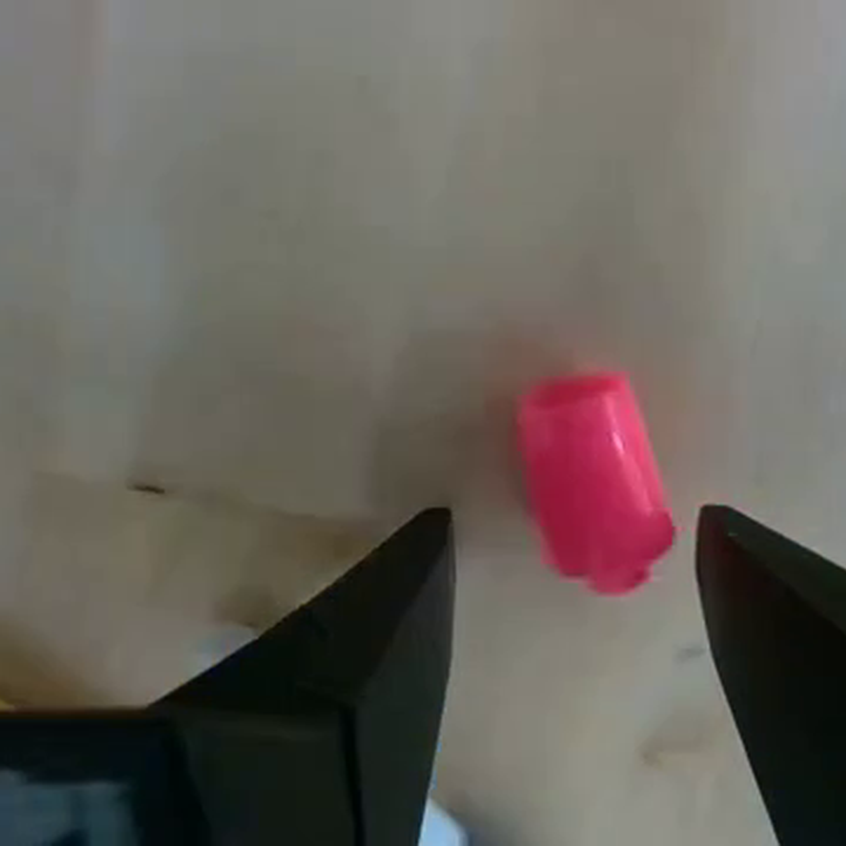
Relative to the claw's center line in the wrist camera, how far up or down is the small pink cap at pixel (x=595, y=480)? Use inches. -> 0.5 in up
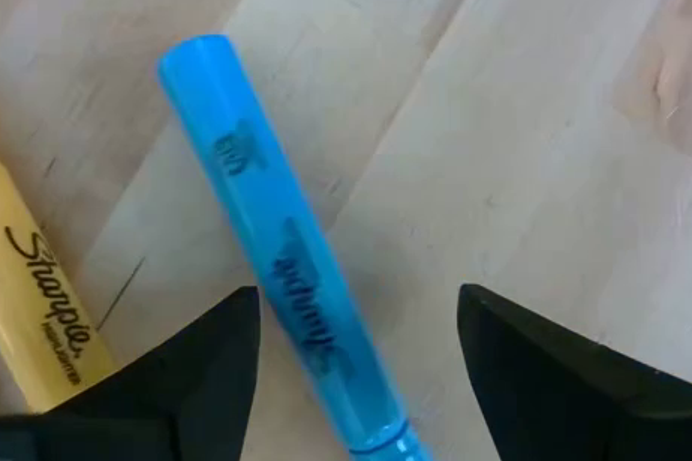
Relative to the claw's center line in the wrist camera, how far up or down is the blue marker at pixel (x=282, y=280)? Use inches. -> 0.4 in up
